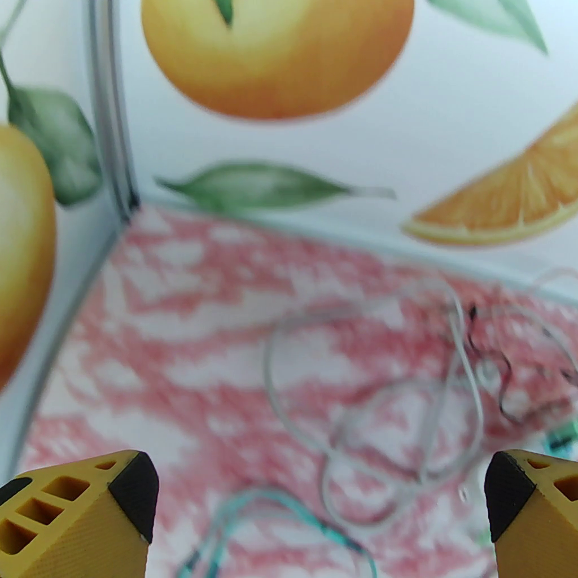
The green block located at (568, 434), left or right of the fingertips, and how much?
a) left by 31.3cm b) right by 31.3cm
b
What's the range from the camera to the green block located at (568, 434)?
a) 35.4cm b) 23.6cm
a
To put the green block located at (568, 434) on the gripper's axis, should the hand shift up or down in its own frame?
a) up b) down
b
